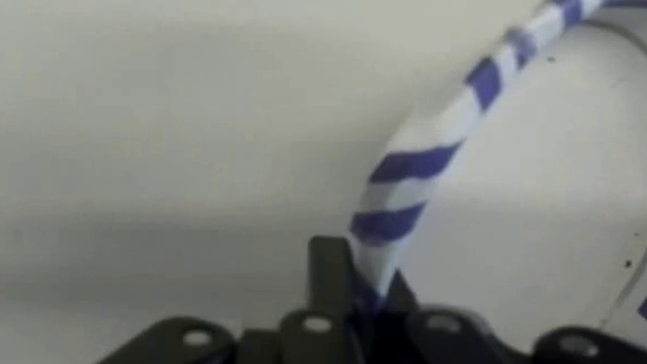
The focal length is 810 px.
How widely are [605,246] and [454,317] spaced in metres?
0.11

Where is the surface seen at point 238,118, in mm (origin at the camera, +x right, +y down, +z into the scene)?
(-24, -18, 225)

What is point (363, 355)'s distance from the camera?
0.13 metres

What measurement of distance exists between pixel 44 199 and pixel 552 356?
5.72 inches

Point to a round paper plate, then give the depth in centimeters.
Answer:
[594,170], 22.1 centimeters

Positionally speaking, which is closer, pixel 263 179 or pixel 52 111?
pixel 52 111

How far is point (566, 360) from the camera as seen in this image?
124 mm

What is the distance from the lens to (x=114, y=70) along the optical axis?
0.21 metres

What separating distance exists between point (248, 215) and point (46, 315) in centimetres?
6.8

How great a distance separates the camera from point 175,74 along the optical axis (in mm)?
214

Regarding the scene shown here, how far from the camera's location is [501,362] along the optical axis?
12.3cm

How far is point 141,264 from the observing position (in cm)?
23.7

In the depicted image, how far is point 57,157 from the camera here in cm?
21.4

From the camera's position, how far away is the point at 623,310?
22.7cm

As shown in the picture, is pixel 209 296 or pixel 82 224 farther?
pixel 209 296

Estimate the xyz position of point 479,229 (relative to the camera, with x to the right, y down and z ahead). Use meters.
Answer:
(0.040, 0.013, 0.225)

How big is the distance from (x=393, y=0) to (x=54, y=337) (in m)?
0.14

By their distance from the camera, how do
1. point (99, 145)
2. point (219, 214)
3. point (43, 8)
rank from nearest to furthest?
point (43, 8), point (99, 145), point (219, 214)
